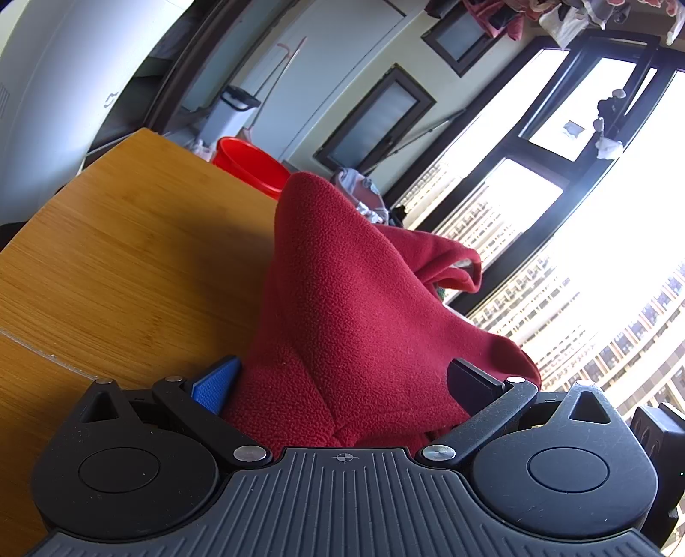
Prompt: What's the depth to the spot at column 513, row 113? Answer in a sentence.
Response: That's 174cm.

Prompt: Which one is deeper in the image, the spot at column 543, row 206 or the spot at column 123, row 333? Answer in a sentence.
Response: I think the spot at column 543, row 206.

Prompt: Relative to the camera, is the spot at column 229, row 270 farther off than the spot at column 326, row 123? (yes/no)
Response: No

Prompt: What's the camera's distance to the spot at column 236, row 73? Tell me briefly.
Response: Depth: 181cm.

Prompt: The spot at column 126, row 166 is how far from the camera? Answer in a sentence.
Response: It's roughly 22cm from the lens.

